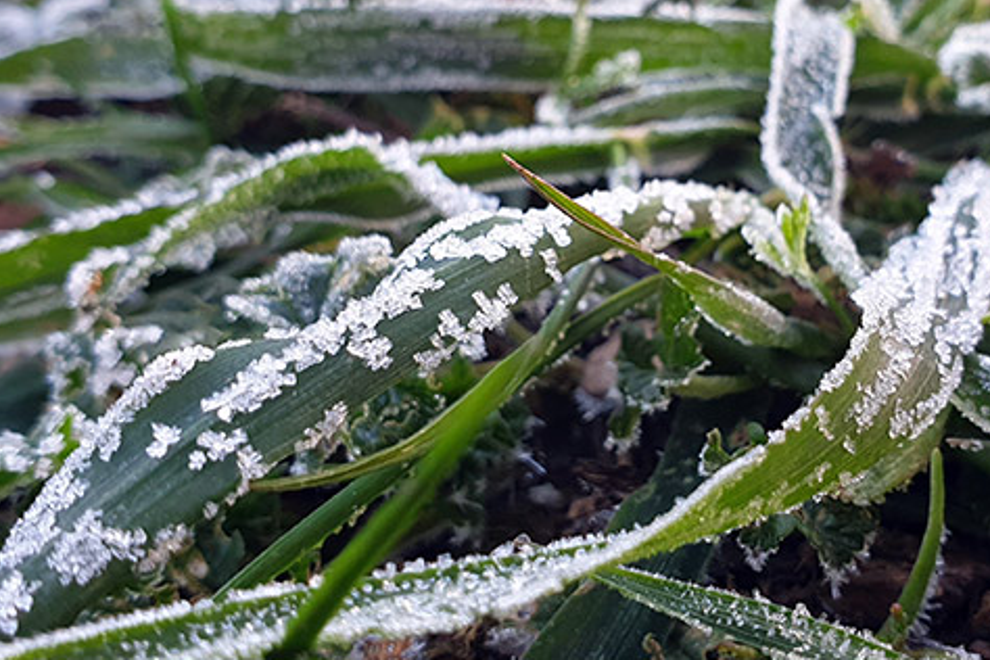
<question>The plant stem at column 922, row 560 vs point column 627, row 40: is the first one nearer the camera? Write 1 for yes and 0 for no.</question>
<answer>1</answer>
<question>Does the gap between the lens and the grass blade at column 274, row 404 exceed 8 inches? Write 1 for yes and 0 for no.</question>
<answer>0</answer>
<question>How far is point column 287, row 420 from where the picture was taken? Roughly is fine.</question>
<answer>Point column 287, row 420 sits about 4 inches away.</answer>
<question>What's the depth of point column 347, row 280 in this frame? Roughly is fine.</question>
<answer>The depth is 5 inches.</answer>
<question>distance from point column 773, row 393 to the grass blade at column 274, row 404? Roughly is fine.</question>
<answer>The distance is about 2 inches.</answer>
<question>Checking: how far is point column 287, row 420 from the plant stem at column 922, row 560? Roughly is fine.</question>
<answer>2 inches</answer>
